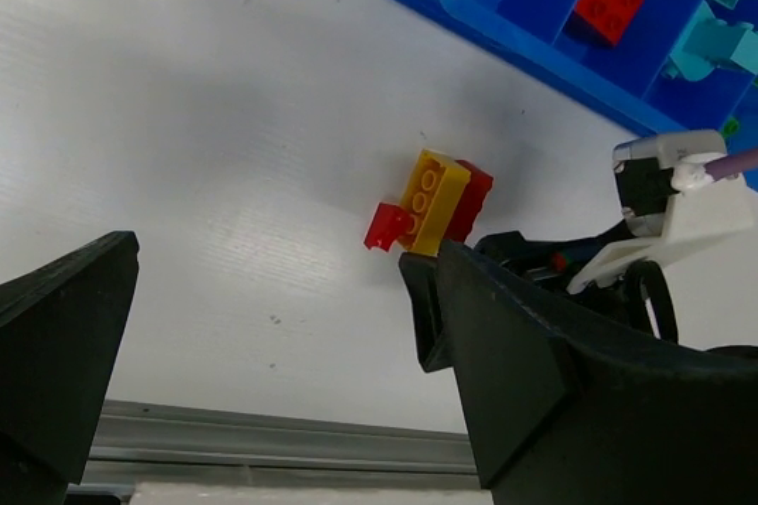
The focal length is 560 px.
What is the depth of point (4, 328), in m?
0.087
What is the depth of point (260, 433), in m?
0.428
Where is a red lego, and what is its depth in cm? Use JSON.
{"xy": [608, 4], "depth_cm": 31.7}
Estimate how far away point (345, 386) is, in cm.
43.4
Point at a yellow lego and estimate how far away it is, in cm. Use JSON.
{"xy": [439, 181], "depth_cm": 35.0}
